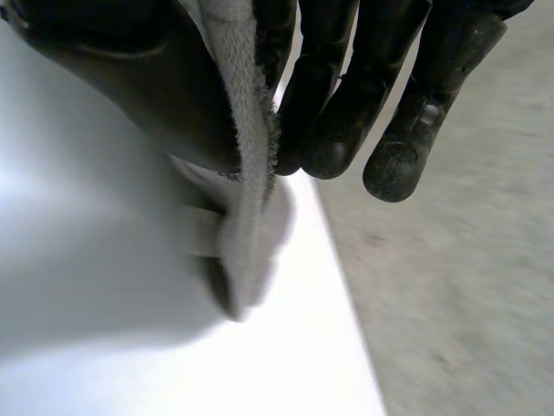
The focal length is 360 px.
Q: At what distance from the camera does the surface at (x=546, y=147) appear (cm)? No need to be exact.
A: about 49 cm
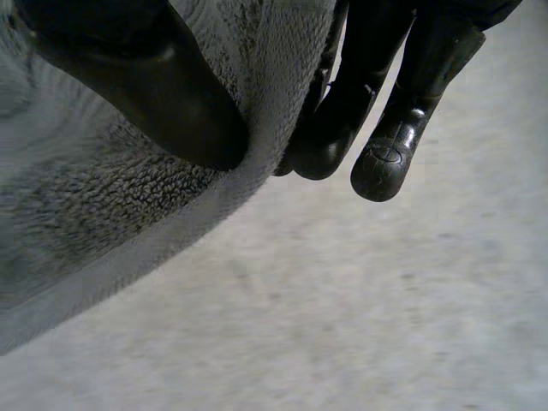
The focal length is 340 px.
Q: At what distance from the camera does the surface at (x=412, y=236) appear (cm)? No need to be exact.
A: about 65 cm
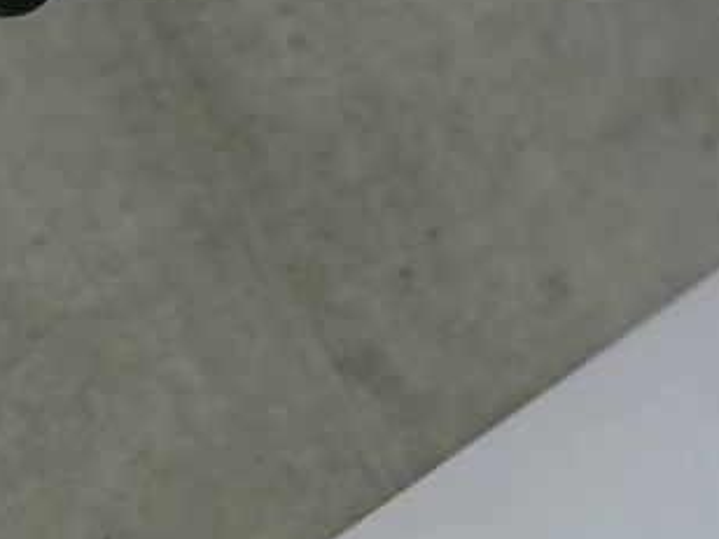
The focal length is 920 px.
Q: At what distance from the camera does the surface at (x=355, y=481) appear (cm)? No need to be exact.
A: about 73 cm
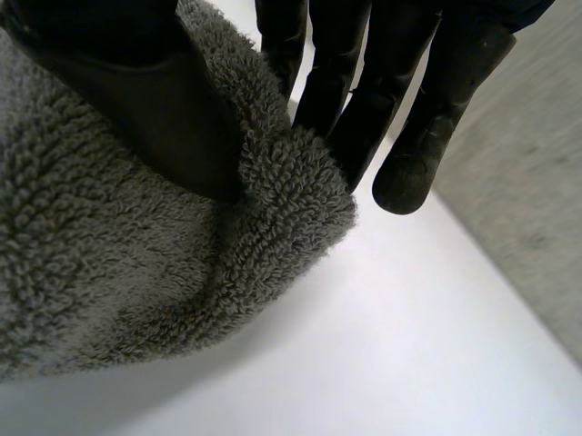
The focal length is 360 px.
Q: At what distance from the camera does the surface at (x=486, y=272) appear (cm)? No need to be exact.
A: about 53 cm
